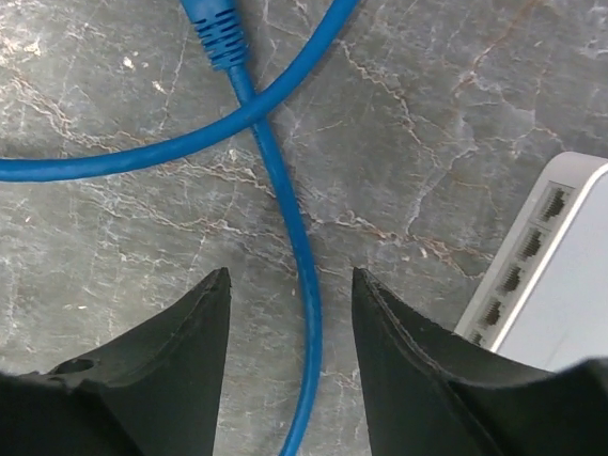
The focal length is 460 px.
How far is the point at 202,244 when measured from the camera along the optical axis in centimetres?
15.6

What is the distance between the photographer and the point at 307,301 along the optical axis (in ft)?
0.548

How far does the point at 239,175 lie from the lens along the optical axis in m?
0.152

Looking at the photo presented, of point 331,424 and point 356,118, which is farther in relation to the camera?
point 331,424

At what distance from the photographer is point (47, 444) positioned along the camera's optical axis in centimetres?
4.4

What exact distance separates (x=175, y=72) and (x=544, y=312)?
149 mm

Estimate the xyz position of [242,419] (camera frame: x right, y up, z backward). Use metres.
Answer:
(-0.024, -0.075, -0.181)

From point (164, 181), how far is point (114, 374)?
3.52 inches

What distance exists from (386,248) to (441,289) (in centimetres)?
3.0

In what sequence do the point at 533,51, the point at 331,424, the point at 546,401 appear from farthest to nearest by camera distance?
the point at 331,424, the point at 533,51, the point at 546,401

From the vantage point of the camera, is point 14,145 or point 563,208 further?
point 563,208

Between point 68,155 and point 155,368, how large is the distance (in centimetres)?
9.5

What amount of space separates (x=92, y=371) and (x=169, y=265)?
88mm

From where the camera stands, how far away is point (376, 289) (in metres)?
0.121

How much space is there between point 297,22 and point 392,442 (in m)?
0.118

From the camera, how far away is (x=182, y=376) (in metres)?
0.081

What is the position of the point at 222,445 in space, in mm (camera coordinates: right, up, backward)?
(-32, -87, -183)

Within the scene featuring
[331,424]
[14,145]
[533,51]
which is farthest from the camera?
[331,424]

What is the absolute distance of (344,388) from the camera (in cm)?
18.6

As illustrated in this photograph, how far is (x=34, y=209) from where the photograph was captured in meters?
0.142

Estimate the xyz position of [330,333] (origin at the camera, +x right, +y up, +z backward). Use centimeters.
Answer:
(1.0, -4.0, -17.7)

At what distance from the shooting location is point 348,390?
18.7cm

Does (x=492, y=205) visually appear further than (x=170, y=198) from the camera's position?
Yes
